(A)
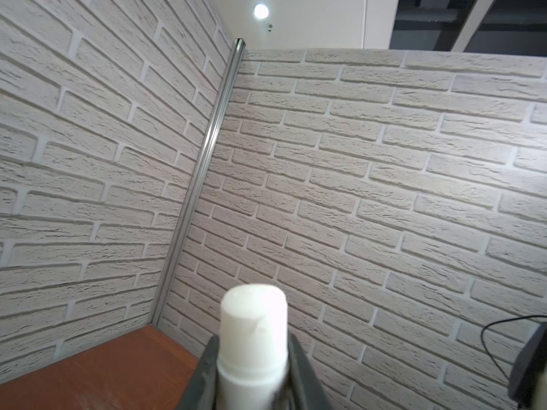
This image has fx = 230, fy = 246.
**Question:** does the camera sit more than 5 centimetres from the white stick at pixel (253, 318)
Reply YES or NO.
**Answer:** YES

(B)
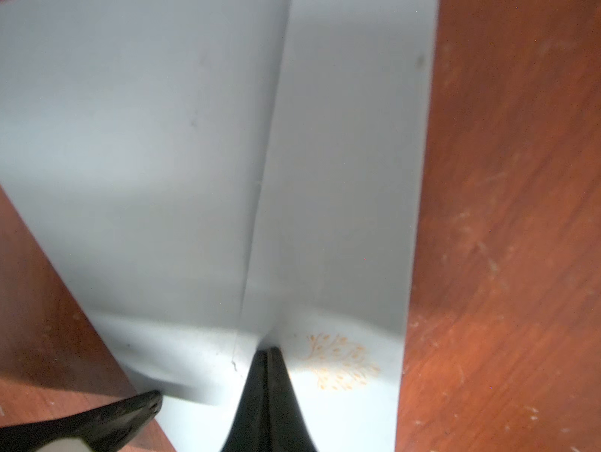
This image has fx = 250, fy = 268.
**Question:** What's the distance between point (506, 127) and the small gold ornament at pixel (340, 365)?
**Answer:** Somewhere around 7.9 centimetres.

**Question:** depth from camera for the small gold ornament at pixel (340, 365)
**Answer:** I'd estimate 9.2 centimetres.

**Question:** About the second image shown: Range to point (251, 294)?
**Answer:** Somewhere near 7.7 centimetres.

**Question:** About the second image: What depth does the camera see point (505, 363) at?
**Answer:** Point (505, 363) sits about 9.3 centimetres away.

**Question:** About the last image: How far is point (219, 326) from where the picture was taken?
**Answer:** 8.4 centimetres.

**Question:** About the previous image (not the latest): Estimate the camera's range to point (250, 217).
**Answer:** That's 71.4 centimetres.

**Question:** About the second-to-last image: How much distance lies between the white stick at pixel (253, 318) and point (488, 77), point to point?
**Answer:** It comes to 76.4 centimetres.

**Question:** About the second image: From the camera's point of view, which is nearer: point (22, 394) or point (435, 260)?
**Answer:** That would be point (435, 260).

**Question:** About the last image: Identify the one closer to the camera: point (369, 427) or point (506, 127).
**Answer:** Point (506, 127) is the nearer one.

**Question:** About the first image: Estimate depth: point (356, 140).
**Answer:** Looks like 64.3 centimetres.

